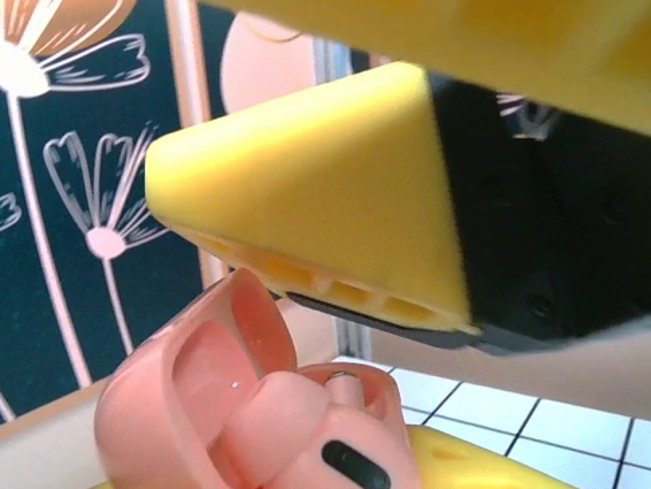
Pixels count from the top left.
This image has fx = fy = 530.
Is point (363,153) more distant from the camera than 16 centimetres?
=> no
How far away from the viewer does point (493,237) sit? Answer in a sentence.
=> The distance between the lens and point (493,237) is 10.1 centimetres.
Less than 30 centimetres between the lens and point (2,2)?
=> no
Would you say point (51,226) lies more than 100 centimetres from where the camera is?
=> no
In this image, which is closer: point (15,390) or point (447,235)? Answer in a sentence.
=> Of the two, point (15,390) and point (447,235), the one nearest the camera is point (447,235).
